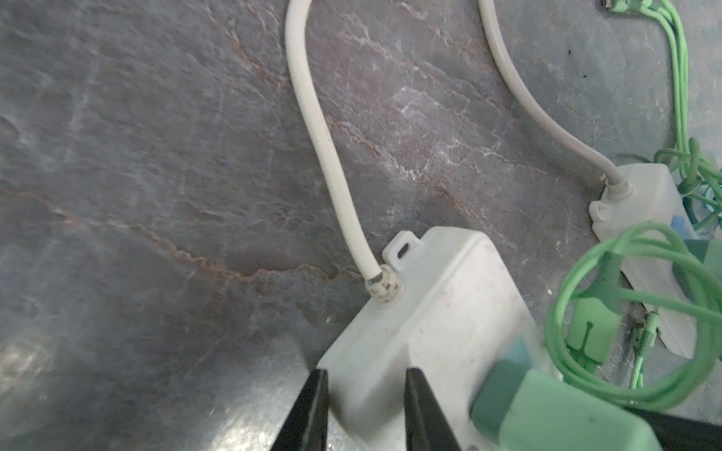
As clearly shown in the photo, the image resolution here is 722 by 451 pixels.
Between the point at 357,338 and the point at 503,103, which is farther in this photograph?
the point at 503,103

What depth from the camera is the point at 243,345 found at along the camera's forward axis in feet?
0.35

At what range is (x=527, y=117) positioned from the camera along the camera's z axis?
170mm

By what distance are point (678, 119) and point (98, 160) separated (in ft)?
1.30

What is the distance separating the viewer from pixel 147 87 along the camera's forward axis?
0.09 m

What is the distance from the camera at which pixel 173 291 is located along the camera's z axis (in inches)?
3.74

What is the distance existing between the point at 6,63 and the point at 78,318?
6.1 centimetres

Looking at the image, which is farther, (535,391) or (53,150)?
(535,391)

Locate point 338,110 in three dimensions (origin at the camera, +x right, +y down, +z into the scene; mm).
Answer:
(-8, -41, 116)

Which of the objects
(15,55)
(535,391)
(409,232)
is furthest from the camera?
(409,232)

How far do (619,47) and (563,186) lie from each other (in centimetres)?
11.6

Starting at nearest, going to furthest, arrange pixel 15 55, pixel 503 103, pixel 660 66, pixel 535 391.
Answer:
pixel 15 55 → pixel 535 391 → pixel 503 103 → pixel 660 66

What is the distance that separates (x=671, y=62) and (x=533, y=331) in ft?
0.95

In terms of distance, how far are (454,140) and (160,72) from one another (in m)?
0.12

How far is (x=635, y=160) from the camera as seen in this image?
0.23m

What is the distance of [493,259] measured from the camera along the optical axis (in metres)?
0.12

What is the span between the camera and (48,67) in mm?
78

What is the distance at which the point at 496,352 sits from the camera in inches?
4.70

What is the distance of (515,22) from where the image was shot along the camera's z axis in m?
0.16

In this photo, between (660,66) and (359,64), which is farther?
(660,66)

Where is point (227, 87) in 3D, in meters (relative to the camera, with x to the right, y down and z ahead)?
(-0.042, -0.041, 0.098)

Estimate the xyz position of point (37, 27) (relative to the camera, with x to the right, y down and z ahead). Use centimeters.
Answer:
(-8.1, -4.6, 7.7)

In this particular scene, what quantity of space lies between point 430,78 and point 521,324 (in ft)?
0.34
